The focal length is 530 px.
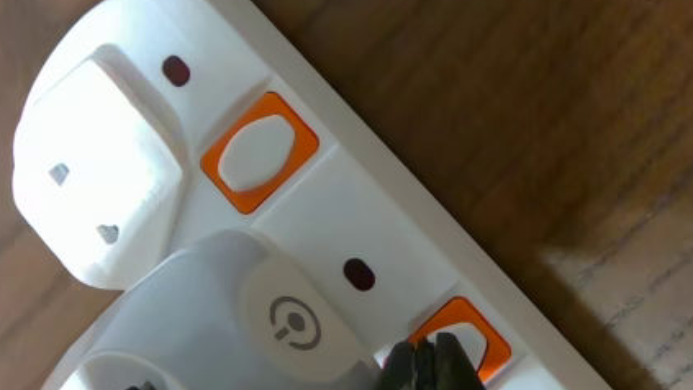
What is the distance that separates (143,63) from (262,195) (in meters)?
0.036

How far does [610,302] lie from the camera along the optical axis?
4.12 inches

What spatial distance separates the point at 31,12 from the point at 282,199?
0.106 m

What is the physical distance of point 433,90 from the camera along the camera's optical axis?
0.363 feet

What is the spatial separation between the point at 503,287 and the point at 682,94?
0.163 ft

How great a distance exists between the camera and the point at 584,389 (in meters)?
0.098

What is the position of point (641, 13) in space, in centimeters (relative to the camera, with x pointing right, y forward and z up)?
(5.4, 9.0, 3.3)

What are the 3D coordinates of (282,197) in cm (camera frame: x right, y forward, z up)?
(-1.2, 10.5, 0.0)

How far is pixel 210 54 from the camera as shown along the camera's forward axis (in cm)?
10.7

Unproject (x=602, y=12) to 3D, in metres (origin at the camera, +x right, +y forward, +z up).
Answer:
(0.047, 0.093, 0.034)

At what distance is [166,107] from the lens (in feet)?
0.358

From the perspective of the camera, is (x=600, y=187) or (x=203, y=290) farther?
(x=600, y=187)

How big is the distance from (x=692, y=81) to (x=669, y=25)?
11 millimetres

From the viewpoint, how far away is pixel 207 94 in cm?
10.7

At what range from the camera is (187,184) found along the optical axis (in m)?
0.111

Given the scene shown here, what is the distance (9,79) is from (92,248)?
0.255 feet

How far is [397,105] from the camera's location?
11.5cm

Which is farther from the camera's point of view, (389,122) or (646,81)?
(389,122)

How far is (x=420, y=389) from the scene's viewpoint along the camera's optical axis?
78 mm
